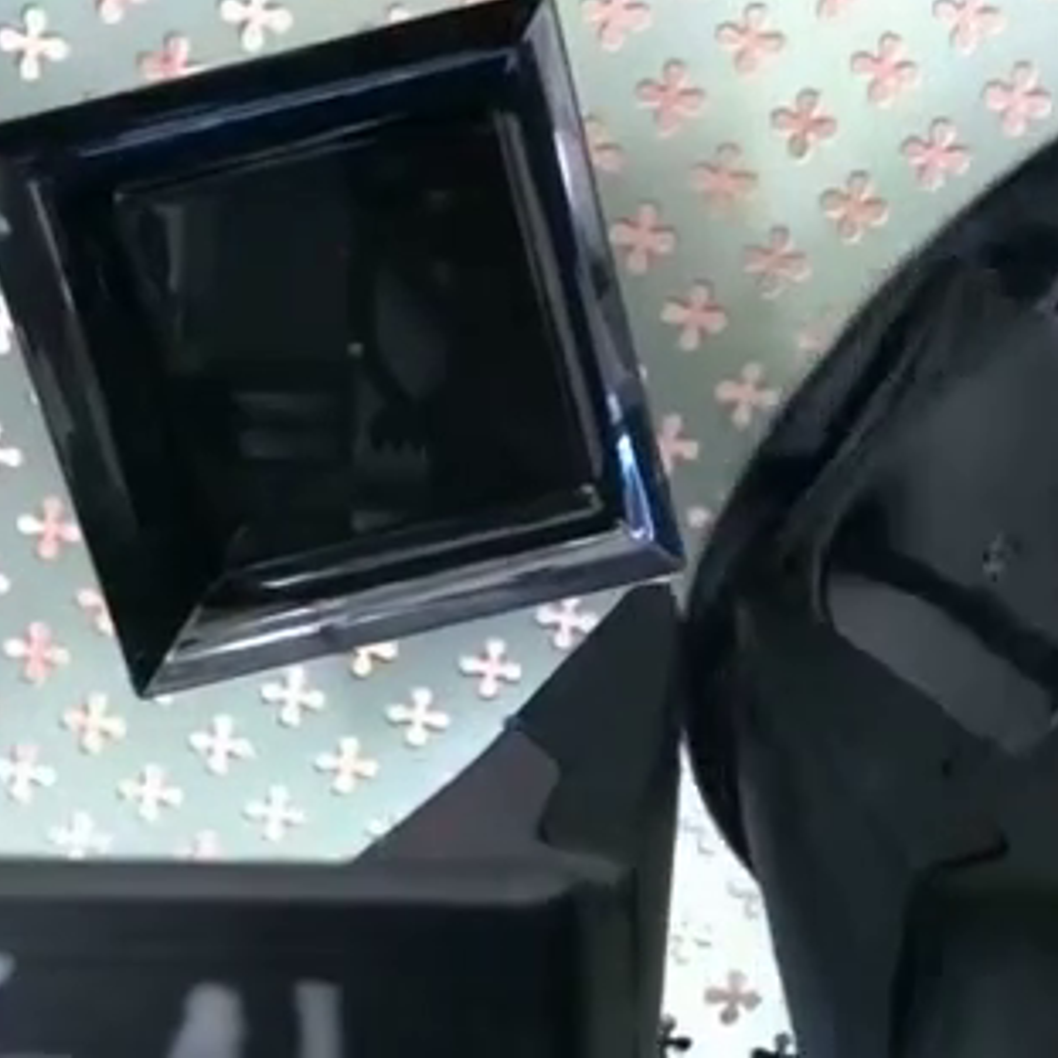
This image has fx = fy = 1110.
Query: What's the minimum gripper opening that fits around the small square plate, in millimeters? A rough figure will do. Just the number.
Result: 61
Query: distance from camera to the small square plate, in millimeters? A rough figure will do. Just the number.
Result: 122
